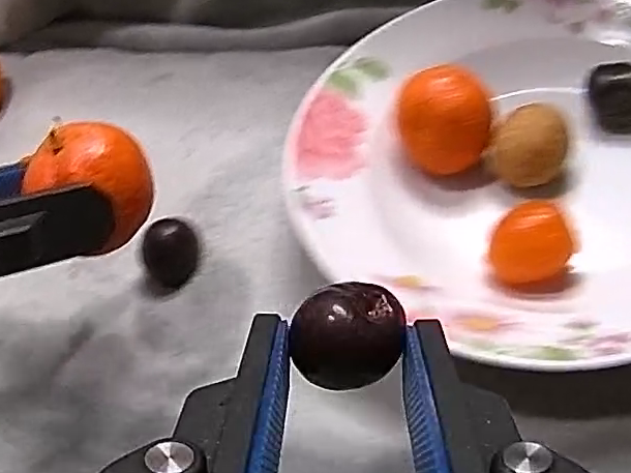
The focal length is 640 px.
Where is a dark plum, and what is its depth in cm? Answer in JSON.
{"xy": [348, 335], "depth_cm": 11.4}
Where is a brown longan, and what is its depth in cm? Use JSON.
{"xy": [529, 144], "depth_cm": 20.1}
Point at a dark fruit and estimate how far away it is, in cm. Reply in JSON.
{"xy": [622, 95], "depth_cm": 21.2}
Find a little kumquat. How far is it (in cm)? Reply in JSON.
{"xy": [532, 242], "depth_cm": 17.7}
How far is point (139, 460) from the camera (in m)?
0.077
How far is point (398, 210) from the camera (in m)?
0.215
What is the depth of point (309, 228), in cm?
18.8
